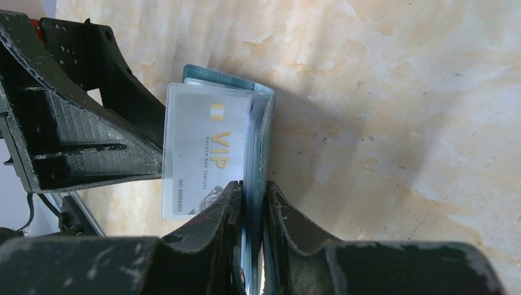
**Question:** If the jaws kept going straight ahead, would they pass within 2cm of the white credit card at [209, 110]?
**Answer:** no

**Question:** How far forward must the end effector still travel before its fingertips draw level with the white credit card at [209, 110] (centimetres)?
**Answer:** approximately 4.3cm

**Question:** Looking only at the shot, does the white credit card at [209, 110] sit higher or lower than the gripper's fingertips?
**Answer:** higher

